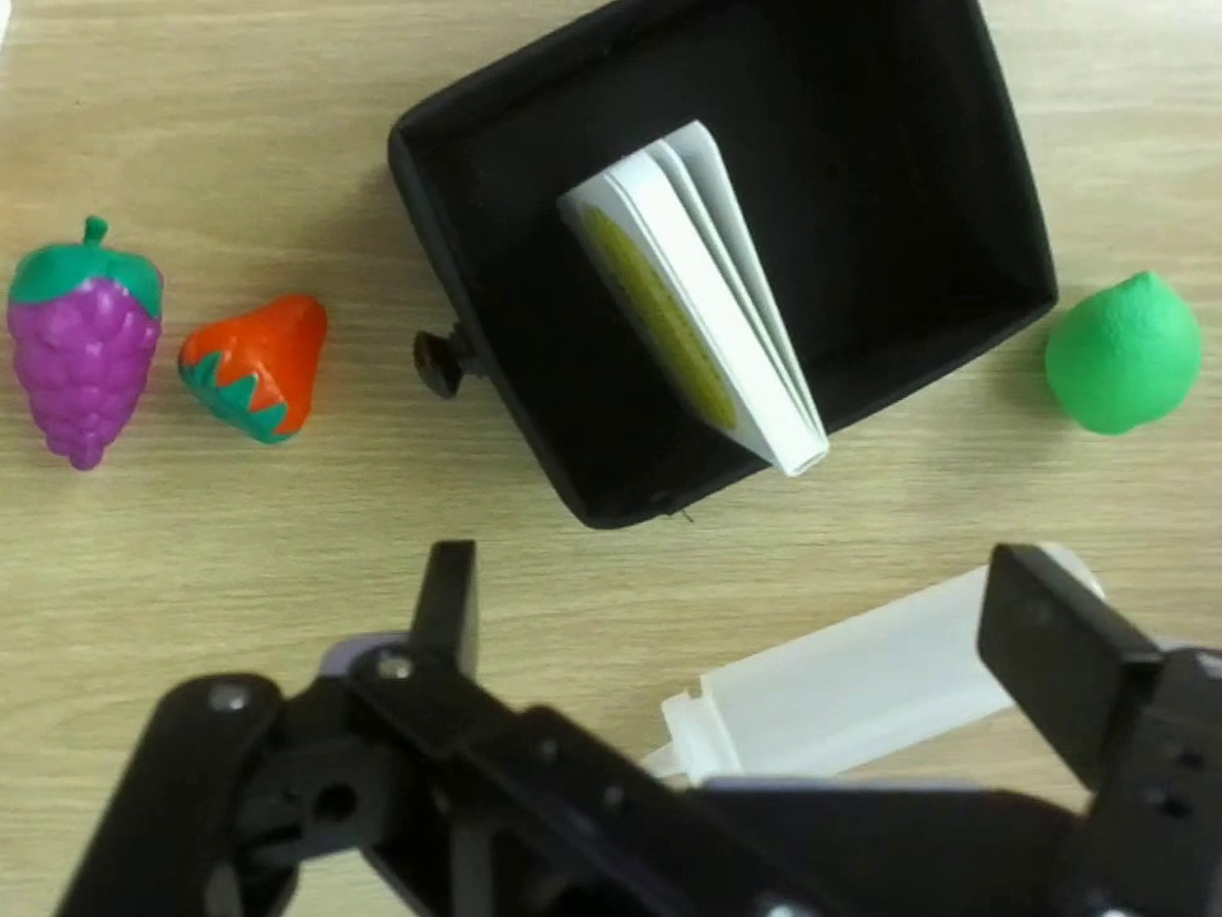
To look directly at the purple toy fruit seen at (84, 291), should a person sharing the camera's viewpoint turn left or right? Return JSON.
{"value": "left"}
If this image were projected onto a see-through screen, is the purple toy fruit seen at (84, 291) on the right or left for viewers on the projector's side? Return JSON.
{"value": "left"}
